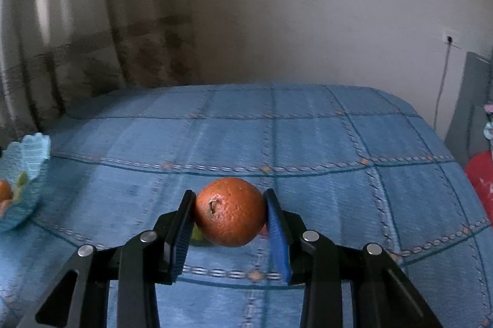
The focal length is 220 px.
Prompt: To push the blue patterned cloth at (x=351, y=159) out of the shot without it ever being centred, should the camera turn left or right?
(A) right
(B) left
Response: B

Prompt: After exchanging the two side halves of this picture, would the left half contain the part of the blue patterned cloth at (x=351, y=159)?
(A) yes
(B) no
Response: A

